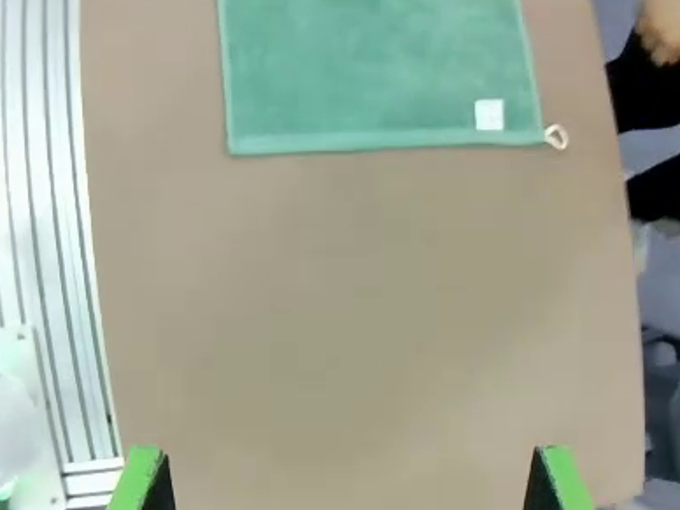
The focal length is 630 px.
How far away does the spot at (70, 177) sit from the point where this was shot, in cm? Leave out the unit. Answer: 73.6
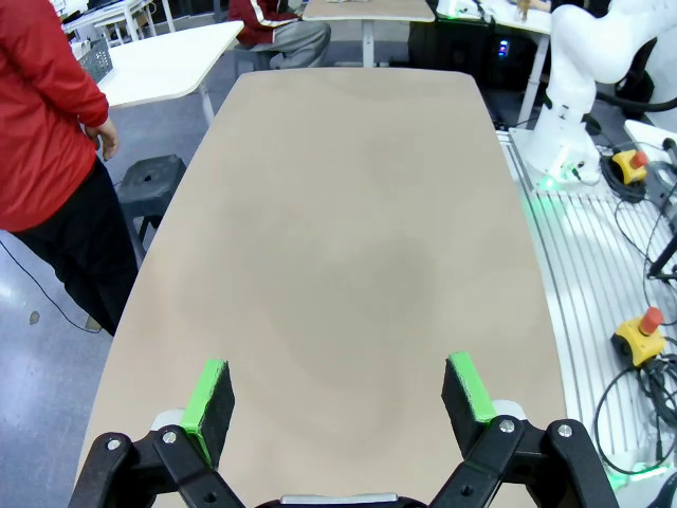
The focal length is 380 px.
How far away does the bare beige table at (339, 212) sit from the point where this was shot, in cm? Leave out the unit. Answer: 59.2
